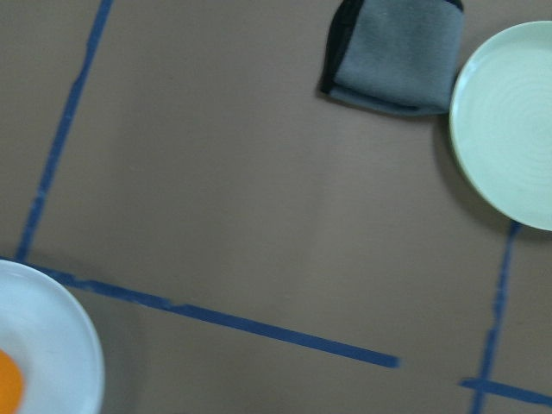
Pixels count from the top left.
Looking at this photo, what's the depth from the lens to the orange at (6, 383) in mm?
304 mm.
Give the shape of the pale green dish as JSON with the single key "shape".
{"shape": "round"}
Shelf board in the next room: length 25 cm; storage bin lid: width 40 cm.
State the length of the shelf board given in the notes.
25 cm
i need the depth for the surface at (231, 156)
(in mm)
343 mm.
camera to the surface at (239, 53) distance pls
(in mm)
354 mm.
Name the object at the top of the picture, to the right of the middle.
A folded dark grey cloth item
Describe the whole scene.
A brownish tabletop is marked with strips of blue tape. A pale green dish sits at the right beside a folded dark grey cloth item, and a white dish holding something orange is partly visible at the lower left.
